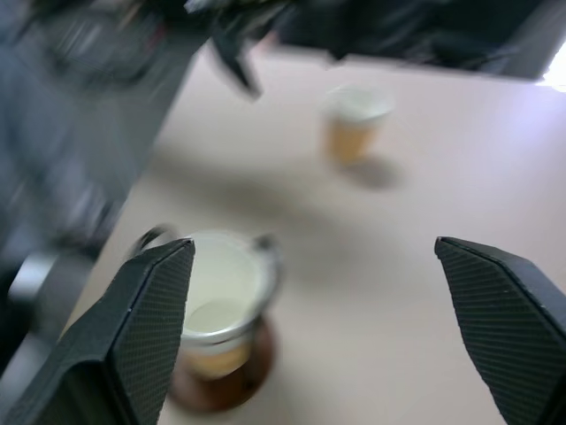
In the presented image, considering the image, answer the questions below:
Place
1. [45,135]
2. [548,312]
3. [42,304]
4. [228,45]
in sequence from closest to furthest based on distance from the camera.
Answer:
[548,312] < [228,45] < [42,304] < [45,135]

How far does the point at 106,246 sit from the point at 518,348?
13.96 inches

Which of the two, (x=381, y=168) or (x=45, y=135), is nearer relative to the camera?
(x=381, y=168)

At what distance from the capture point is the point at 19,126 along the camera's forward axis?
828 millimetres

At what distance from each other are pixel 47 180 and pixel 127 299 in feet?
3.470

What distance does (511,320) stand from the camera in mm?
71

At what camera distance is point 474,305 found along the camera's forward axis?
0.085m

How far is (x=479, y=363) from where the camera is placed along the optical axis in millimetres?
83

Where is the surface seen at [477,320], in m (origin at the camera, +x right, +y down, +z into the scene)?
(0.048, 0.026, 0.084)

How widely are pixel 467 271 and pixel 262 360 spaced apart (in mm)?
228

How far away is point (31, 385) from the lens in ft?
0.176

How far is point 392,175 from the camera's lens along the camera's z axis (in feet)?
1.476

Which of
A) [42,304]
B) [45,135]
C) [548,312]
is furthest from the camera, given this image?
[45,135]

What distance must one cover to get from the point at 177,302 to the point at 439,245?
77 millimetres

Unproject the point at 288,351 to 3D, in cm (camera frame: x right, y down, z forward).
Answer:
(0.8, 11.5, 28.9)

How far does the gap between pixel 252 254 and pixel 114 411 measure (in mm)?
162

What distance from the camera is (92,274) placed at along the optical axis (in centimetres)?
32.7

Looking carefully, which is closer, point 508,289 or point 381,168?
point 508,289

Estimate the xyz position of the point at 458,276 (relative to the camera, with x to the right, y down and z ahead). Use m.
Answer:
(0.048, 0.017, 0.093)

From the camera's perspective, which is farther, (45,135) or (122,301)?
(45,135)

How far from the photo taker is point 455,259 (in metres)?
0.095

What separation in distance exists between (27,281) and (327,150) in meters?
0.399

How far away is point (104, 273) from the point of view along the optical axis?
0.328 meters
